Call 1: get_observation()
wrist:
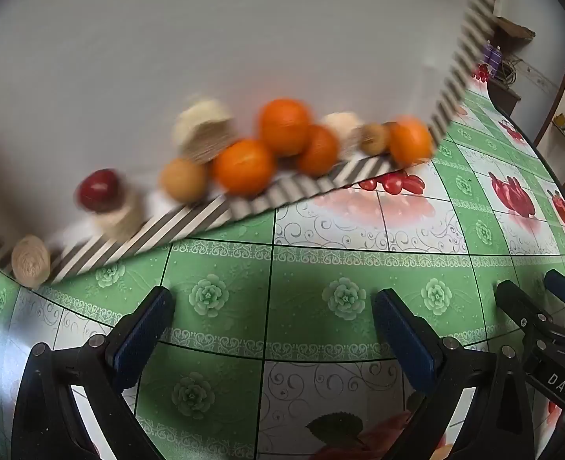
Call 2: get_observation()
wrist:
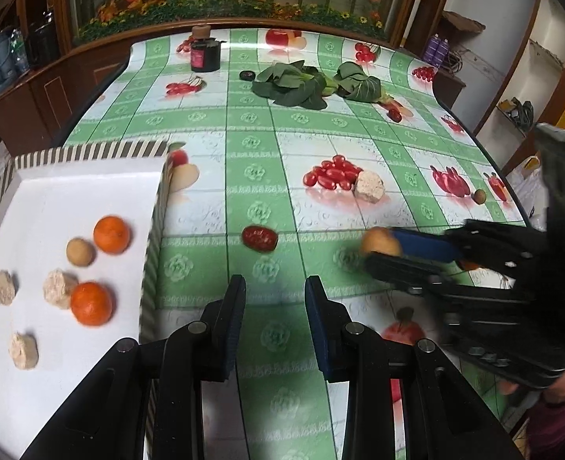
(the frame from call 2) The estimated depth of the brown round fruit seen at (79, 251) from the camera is 13.7 cm.
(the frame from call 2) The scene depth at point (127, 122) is 25.9 cm.
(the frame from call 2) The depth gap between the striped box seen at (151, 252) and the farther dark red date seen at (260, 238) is 3.6 cm.
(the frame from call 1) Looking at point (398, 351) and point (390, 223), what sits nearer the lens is point (398, 351).
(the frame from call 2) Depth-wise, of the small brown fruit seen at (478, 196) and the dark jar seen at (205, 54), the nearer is the small brown fruit.
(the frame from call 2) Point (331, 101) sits 35.6 cm from the camera.
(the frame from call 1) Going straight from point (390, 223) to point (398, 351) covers 8.6 cm.
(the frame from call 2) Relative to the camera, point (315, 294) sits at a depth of 10.4 cm.
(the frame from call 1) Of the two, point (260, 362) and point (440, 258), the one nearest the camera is point (260, 362).
